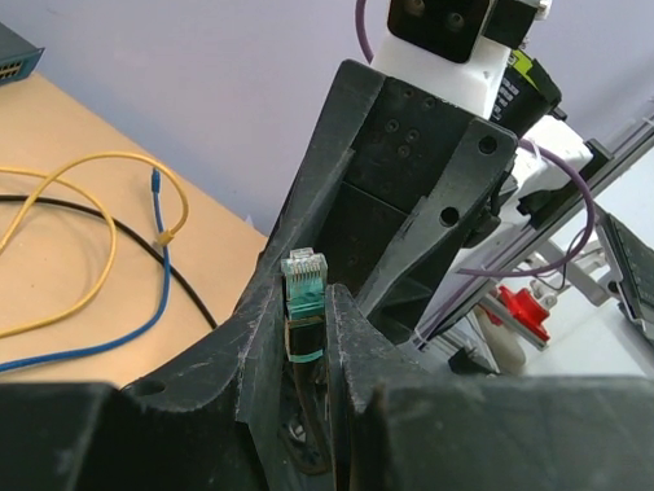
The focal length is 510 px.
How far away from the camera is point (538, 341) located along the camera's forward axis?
1.516m

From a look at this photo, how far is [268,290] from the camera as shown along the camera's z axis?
13.2cm

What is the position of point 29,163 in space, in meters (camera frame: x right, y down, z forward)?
(-0.333, -0.091, 0.559)

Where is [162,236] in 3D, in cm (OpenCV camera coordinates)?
(-19.9, -1.1, 61.0)

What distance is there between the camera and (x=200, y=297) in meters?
0.603

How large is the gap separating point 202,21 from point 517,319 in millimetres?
1205

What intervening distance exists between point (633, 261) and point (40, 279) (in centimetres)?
71.3

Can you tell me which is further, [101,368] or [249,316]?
[101,368]

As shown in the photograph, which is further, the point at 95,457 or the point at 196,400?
the point at 196,400

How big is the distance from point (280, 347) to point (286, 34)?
2.212ft

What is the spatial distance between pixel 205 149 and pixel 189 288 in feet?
0.943

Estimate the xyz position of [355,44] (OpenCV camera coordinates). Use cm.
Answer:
(4.1, -29.0, 72.4)

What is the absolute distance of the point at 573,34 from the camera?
718mm

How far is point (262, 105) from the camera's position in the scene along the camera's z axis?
2.506 feet

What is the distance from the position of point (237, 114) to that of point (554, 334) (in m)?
2.755

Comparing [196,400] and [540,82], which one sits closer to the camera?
[196,400]

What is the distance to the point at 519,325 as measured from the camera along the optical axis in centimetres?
150.3

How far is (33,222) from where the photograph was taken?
50.1cm

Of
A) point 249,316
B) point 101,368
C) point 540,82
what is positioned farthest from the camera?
point 101,368

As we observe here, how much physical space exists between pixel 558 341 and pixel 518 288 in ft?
5.311

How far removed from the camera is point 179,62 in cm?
73.1

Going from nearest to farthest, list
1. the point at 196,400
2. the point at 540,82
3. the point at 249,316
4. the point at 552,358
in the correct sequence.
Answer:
the point at 196,400
the point at 249,316
the point at 540,82
the point at 552,358

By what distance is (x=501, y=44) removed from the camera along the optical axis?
20.9 centimetres
